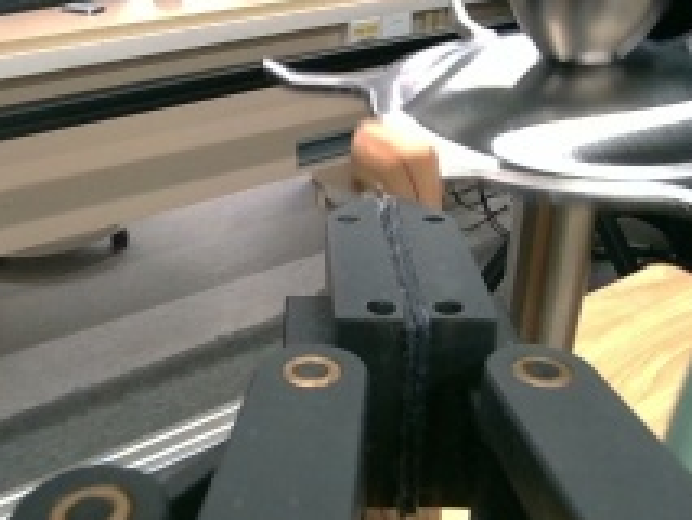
Which would the camera see as farther away: pixel (21, 326) or pixel (73, 24)? pixel (21, 326)
Judging by depth only, is pixel (300, 238) nearer to the viewer than pixel (349, 53)? no
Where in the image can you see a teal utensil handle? no teal utensil handle in this image
